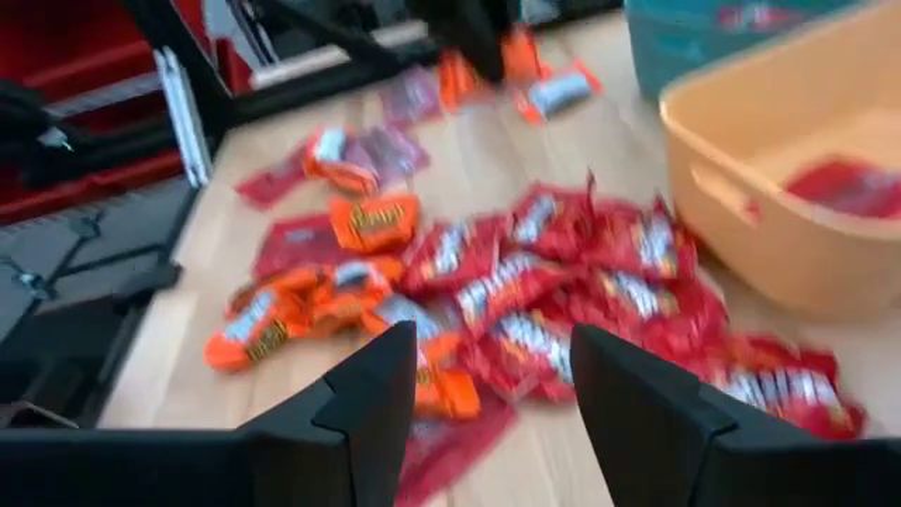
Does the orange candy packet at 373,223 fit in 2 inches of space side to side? No
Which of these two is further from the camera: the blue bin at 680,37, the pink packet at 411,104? The pink packet is deeper.
